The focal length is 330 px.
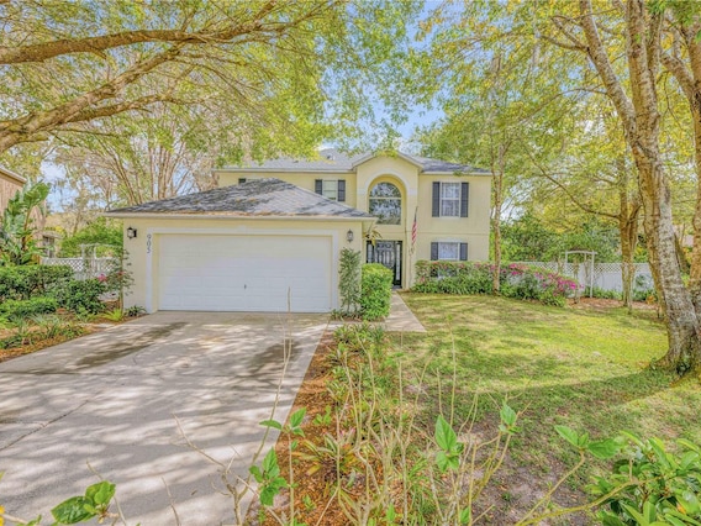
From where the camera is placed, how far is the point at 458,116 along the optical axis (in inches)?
332

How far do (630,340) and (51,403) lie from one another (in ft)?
32.9

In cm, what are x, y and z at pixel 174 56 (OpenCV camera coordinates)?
(-339, -400, 662)

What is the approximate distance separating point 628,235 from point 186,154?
797 inches

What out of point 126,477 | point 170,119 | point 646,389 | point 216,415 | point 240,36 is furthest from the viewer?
point 170,119

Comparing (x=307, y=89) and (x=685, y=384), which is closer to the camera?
(x=685, y=384)

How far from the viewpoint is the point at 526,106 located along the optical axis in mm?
7404

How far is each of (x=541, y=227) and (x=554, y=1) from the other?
15722 millimetres

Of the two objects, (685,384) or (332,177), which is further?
(332,177)

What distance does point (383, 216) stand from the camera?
16.1 metres

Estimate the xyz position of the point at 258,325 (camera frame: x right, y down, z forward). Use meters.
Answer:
(-2.11, 1.44, 7.84)

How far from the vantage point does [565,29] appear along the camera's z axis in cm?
616

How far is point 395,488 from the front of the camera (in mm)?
2589

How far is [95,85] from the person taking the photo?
7.97 metres

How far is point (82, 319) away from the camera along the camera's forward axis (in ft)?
26.0

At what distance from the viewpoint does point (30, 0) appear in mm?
5905

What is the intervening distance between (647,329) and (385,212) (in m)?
10.6

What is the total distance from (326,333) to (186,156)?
15.3m

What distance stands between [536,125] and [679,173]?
24.9 feet

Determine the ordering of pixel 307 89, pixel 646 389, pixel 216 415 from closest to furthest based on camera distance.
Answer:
1. pixel 216 415
2. pixel 646 389
3. pixel 307 89

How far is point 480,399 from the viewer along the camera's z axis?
4.10 m

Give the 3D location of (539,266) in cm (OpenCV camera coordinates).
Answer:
(830, 14, 1430)

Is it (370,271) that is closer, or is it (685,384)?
(685,384)
